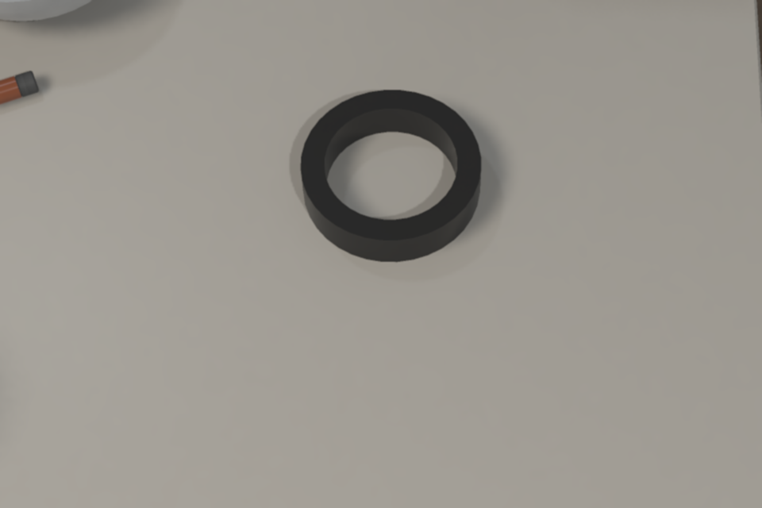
Q: Find the distance between the point at x=374, y=91 and the camera. Give it in mm.
A: around 913 millimetres
Q: Checking: how far is the point at x=313, y=427 from the point at x=608, y=417 (mm)?
A: around 158 millimetres
Q: As seen in the photo, which lies farther from the camera: the point at x=410, y=494 or the point at x=494, y=55?
A: the point at x=494, y=55
Q: How far back from the lens is the point at x=608, y=417 (mm)?
A: around 830 millimetres
Q: Looking at this photo, what's the depth of the point at x=313, y=427 (mm)?
A: around 832 millimetres
Q: I want to know how far the point at x=398, y=98 is from the camera. Give it in mm.
A: around 910 millimetres
